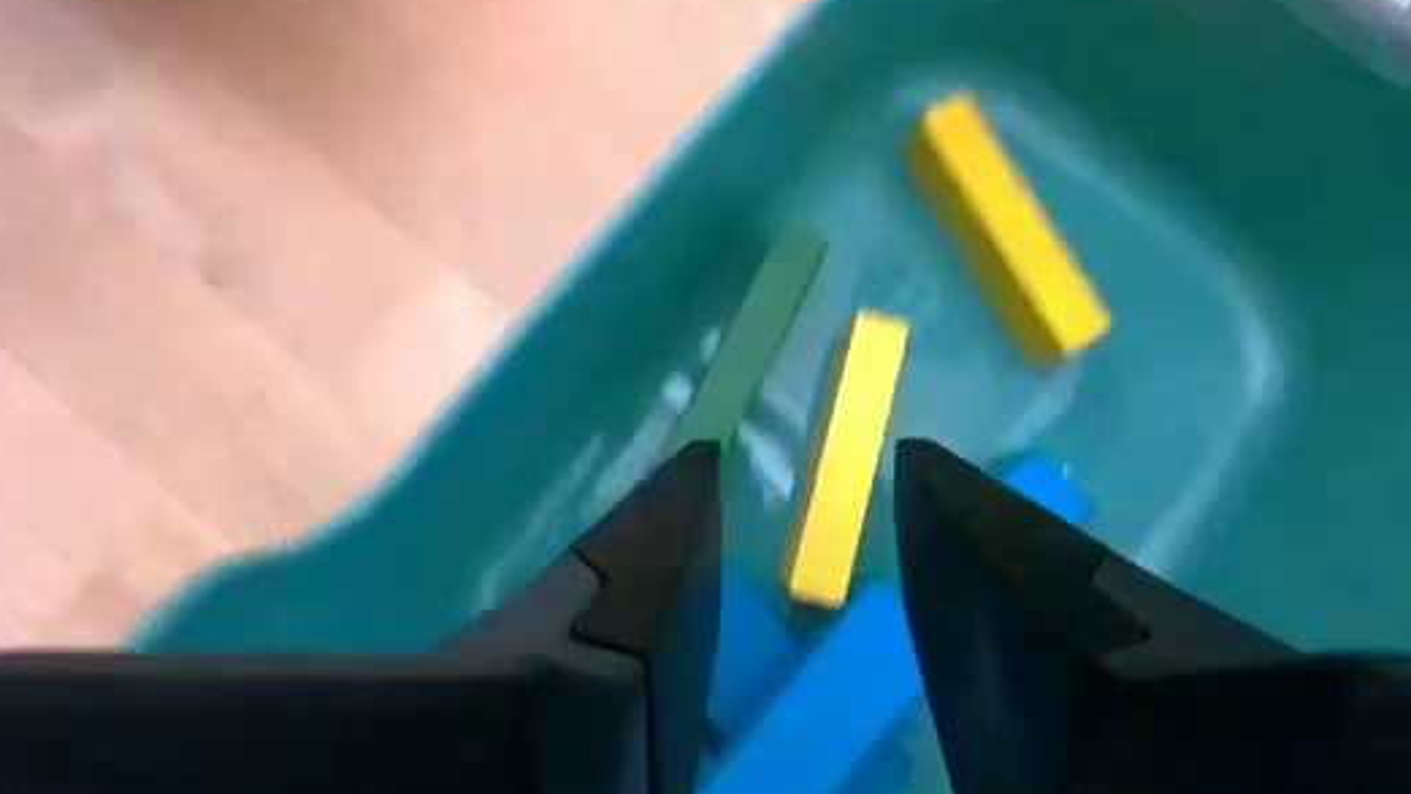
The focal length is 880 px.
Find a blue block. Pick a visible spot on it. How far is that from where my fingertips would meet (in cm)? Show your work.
Where the fingertips would meet: at (811, 470), depth ≈ 10.9 cm
Blue block: at (789, 762), depth ≈ 19.8 cm
Forward = object depth - fingertip depth = 19.8 - 10.9 = 8.9 cm
Right of the fingertips ≈ 0.4 cm
Down from the fingertips ≈ 8.2 cm
Distance = √(forward² + right² + down²) = √(8.9² + 0.4² + 8.2²) = 12.1 cm
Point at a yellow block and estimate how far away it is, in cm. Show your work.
Pixel: (976, 191)
Edge pixels: (926, 111), (1076, 350)
Apparent size = √((1076 - 926)² + (350 - 111)²) = 282 px
Actual size ≈ 7.5 cm
Distance from the camera = focal length × actual size / apparent size = 880 × 7.5 / 282 = 23.4 cm
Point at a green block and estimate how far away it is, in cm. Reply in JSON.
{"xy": [784, 277], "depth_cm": 22.7}
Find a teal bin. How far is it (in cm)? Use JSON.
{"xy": [1312, 193], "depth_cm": 22.8}
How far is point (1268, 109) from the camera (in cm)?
21.9
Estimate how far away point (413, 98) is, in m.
0.259
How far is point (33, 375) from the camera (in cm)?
23.7
